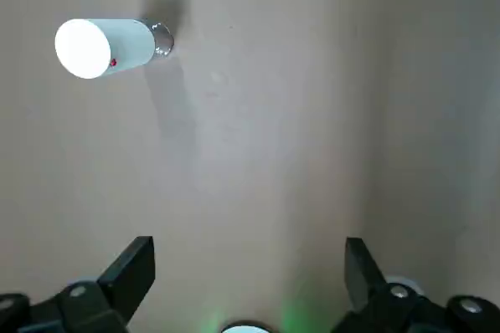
In end-effector terms, how much left/right and up/down until the tool tip points at the white cap at (x=82, y=44)? In centimetres, please. A rough figure will do. Reply in plain English.
19 cm to the left and 12 cm up, then it's aligned.

How much reach is still needed along the approach axis to get level with the white cap at (x=82, y=44)? In centimetres, please. A rough figure will do. Tell me briefly.
About 19 cm along the axis.

